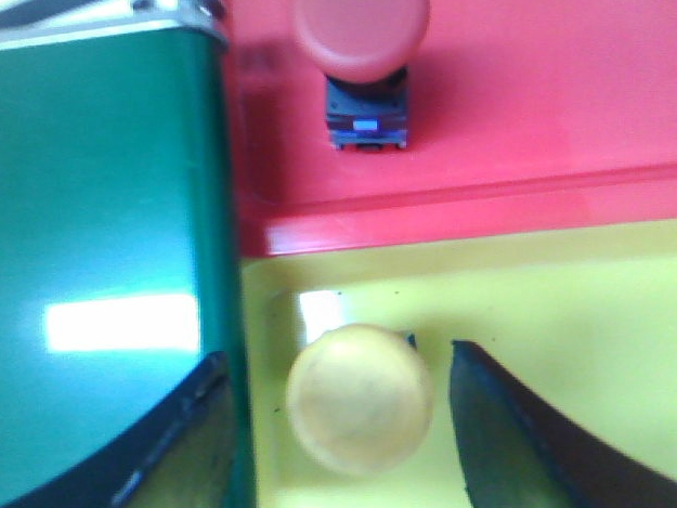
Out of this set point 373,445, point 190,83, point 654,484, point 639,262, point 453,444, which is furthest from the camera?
point 639,262

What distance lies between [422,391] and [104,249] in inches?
3.86

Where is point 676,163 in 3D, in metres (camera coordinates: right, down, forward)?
(0.133, -0.036, 0.211)

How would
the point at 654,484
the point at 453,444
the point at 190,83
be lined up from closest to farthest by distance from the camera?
the point at 654,484, the point at 453,444, the point at 190,83

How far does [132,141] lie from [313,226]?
2.61 inches

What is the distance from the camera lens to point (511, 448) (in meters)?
0.079

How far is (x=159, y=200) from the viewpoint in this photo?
0.155 metres

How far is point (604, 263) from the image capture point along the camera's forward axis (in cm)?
21.1

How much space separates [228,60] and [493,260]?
0.122 metres

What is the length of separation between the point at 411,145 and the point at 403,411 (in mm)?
120

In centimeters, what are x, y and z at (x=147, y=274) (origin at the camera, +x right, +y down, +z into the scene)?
(-5.5, 0.6, 15.3)

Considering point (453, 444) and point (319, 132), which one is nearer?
point (453, 444)

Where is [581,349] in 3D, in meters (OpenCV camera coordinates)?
(0.095, 0.037, 0.211)

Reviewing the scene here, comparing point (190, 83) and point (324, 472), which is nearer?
point (190, 83)

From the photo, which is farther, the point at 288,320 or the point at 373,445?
the point at 288,320

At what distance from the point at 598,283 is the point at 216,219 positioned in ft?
0.495

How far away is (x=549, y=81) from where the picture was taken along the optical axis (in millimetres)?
220

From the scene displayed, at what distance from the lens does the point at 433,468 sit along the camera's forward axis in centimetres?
21.1

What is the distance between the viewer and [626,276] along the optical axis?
212 mm

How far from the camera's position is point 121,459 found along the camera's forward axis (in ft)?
0.249

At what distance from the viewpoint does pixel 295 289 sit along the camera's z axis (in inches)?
8.68

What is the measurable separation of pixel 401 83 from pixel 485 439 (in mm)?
122

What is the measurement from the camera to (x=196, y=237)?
0.507 ft
